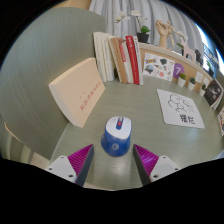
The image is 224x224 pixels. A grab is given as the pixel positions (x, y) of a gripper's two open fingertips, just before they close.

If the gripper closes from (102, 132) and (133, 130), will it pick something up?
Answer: Yes

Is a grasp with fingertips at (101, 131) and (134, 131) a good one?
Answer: Yes

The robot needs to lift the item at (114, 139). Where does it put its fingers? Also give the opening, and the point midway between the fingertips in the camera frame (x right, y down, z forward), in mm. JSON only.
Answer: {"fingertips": [[98, 134], [133, 136]], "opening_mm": 90, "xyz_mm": [11, 61, 216]}

